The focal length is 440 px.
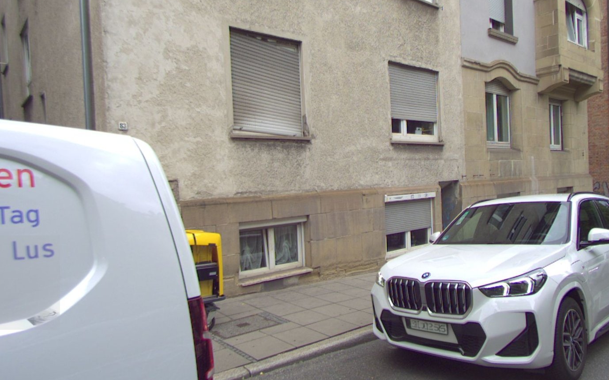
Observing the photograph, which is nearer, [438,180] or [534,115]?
[438,180]

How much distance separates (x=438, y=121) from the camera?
10.6 m

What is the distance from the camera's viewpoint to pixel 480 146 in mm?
11620

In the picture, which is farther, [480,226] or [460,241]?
[480,226]

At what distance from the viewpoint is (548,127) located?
14275 mm

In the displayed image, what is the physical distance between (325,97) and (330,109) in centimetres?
24

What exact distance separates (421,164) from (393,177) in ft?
3.23

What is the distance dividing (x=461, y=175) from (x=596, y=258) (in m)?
6.97

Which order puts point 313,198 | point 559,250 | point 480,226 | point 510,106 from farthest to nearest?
point 510,106, point 313,198, point 480,226, point 559,250

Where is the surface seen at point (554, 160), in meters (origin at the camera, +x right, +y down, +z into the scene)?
(8.33, -0.95, 14.52)

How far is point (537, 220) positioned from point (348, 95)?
4.00 meters

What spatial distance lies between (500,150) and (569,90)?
18.1 feet

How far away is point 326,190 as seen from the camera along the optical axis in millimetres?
8089

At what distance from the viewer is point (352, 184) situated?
8553 mm

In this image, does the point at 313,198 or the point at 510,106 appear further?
the point at 510,106

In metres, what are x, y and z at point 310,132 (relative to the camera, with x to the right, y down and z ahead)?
(0.13, -1.01, 7.93)

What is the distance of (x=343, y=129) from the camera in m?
8.42

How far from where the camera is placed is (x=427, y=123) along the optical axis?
10824mm

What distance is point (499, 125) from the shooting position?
42.1 feet

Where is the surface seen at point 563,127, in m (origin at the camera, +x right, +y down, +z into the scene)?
(9.37, -2.18, 15.73)

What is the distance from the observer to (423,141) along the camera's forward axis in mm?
9978

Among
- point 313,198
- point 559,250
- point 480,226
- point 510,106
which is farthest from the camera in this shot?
point 510,106

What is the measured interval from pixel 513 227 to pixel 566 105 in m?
11.9
